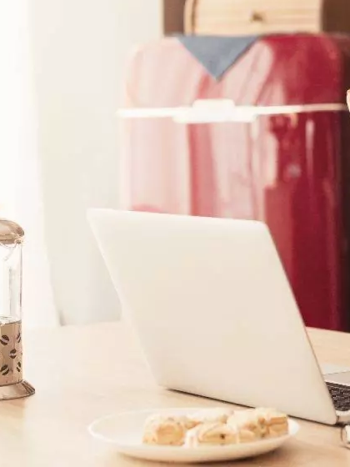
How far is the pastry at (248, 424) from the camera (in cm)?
204.9
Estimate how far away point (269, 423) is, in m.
2.063
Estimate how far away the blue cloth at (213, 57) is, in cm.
435.0
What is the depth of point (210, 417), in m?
2.081
